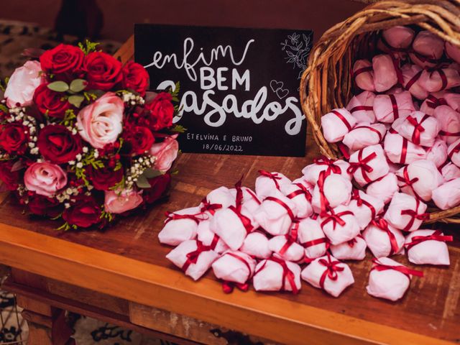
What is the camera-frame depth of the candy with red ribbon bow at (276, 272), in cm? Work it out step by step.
Edge pixels: (252, 277), (300, 277)
Actual span parallel to the image plane ≈ 9.0 cm
Span in pixels = 300 - 252 = 48 px
Focal length ≈ 590 px
Distance = focal length * actual span / span in pixels = 590 * 9.0 / 48 = 110.6 cm
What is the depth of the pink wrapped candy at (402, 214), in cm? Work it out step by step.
Edge pixels: (389, 203), (424, 220)
Actual span parallel to the image plane ≈ 7.8 cm
Span in pixels = sqrt((424 - 389)^2 + (220 - 203)^2) = 39 px
Distance = focal length * actual span / span in pixels = 590 * 7.8 / 39 = 118.0 cm
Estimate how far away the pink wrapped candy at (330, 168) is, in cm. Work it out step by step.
Edge pixels: (301, 172), (348, 165)
Actual span parallel to the image plane ≈ 10.1 cm
Span in pixels = sqrt((348 - 301)^2 + (172 - 165)^2) = 48 px
Distance = focal length * actual span / span in pixels = 590 * 10.1 / 48 = 124.1 cm
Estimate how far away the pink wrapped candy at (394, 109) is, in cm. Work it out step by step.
Edge pixels: (373, 112), (413, 101)
Actual span parallel to the image plane ≈ 9.2 cm
Span in pixels = sqrt((413 - 373)^2 + (112 - 101)^2) = 41 px
Distance = focal length * actual span / span in pixels = 590 * 9.2 / 41 = 132.4 cm
